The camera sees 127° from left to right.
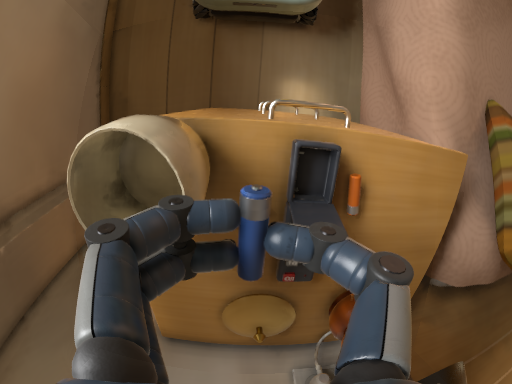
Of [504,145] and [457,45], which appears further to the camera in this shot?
[457,45]

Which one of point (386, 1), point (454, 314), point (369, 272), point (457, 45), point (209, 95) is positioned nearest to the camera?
point (369, 272)

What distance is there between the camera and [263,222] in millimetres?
102

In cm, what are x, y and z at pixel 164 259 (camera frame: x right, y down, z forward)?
(-4.0, 3.0, 9.3)

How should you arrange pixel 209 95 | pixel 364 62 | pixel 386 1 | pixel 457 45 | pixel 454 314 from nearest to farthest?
1. pixel 457 45
2. pixel 454 314
3. pixel 386 1
4. pixel 364 62
5. pixel 209 95

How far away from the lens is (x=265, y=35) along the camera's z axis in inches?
30.93

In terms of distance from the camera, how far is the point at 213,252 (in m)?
0.106

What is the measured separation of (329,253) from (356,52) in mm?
1033

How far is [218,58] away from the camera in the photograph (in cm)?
81.8

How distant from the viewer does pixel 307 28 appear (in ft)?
2.536

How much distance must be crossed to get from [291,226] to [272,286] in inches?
9.55

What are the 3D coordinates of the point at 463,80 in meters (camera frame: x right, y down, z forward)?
(0.450, -0.242, 0.316)

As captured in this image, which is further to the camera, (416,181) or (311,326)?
(311,326)

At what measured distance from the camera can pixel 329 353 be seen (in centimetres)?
36.8

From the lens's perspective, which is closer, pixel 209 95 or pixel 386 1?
pixel 386 1

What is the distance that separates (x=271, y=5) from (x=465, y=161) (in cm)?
68.2

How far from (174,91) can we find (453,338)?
1209 millimetres

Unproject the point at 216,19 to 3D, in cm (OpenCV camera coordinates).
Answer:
(-16.1, -70.2, 75.2)

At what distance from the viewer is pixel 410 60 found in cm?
38.8

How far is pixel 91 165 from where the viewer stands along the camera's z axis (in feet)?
0.584

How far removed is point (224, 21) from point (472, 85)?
0.880m

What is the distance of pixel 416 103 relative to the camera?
0.400 meters

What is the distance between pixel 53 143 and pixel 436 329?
1.197 metres
